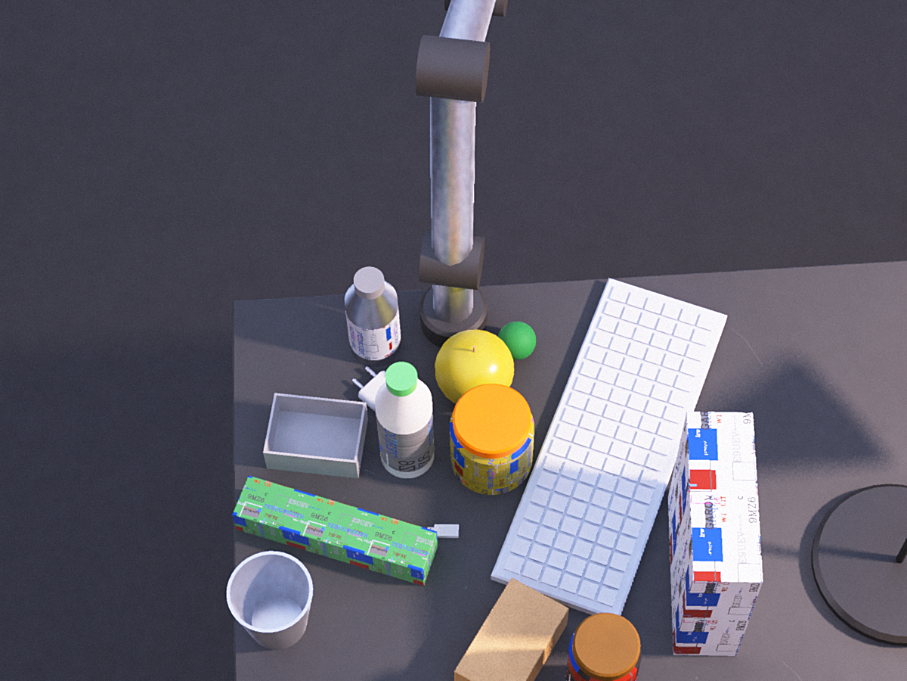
Between the plug at pixel <446, 530> and the keyboard at pixel <610, 449>, what's the distance (m)? Round it. Leave out the unit. Answer: 0.2
I need to know: is the keyboard at pixel <610, 449> over 4 m from the camera? Answer: No.
How far is it from the bottle at pixel <404, 422> over to the surface at <685, 165> (m)? Round it. Leave out the unit. Answer: 1.3
the depth at the surface at <817, 320> (m)? Round it. Leave out the unit. Answer: 2.0
Quick one: depth of the bottle at pixel <404, 422> (m)? Round it. Leave out the unit. Answer: 1.8
Depth reading at the plug at pixel <446, 530> (m)? Round it. Leave out the unit. Answer: 1.8
More than 1.6 m between the camera and the surface at <685, 165>? Answer: Yes.
